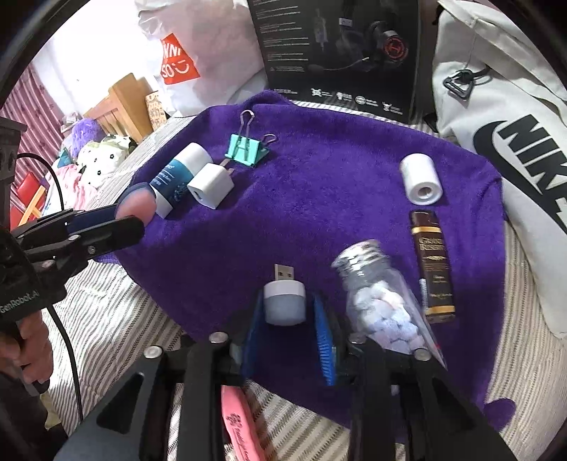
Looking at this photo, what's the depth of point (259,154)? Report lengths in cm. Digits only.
19.6
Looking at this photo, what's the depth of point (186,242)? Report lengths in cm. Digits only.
17.0
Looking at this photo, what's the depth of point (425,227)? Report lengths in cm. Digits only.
12.8
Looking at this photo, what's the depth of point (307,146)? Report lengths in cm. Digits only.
20.2
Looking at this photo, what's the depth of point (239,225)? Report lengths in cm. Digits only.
16.8
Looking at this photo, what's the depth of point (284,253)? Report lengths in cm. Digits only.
14.9
